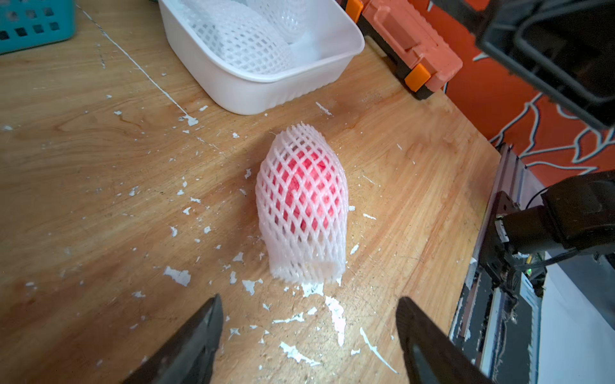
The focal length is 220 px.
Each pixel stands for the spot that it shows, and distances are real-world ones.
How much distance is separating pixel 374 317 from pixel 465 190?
0.963ft

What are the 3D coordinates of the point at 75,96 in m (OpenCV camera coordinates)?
(-0.203, -0.072, 0.184)

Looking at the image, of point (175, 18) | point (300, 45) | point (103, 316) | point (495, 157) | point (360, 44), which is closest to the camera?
point (103, 316)

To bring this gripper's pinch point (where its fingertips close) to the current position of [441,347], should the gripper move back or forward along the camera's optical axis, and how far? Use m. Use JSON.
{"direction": "back", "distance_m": 0.028}

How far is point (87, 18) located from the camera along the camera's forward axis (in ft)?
0.72

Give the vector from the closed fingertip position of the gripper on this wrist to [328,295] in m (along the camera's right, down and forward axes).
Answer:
(0.016, 0.048, 0.109)

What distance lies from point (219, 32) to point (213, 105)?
0.233 feet

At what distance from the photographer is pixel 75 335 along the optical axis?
0.429ft

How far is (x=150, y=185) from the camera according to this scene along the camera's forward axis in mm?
181

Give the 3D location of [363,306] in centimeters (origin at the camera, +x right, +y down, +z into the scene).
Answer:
(5.2, 11.3, 21.5)

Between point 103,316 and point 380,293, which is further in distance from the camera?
point 380,293

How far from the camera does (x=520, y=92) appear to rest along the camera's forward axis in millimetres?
506

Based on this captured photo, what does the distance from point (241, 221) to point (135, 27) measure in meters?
0.24

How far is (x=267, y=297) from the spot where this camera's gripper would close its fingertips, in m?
0.10

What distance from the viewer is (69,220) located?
0.15 m

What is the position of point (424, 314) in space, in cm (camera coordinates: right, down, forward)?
(4.3, 4.6, 8.2)

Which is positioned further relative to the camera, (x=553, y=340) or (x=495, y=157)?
(x=495, y=157)

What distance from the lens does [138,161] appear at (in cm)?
18.5

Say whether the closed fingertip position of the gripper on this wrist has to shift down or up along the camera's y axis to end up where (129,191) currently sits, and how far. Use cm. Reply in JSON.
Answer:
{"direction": "up", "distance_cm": 4.6}

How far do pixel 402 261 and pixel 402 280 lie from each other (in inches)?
0.83

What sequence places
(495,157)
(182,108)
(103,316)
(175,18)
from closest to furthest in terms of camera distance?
(103,316)
(175,18)
(182,108)
(495,157)

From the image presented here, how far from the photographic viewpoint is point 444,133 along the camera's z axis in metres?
0.44

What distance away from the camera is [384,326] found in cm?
21.5

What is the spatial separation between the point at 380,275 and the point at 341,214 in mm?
110

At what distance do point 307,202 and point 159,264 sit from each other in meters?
0.12

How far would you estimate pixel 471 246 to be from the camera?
326 millimetres

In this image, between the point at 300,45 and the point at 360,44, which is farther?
the point at 300,45
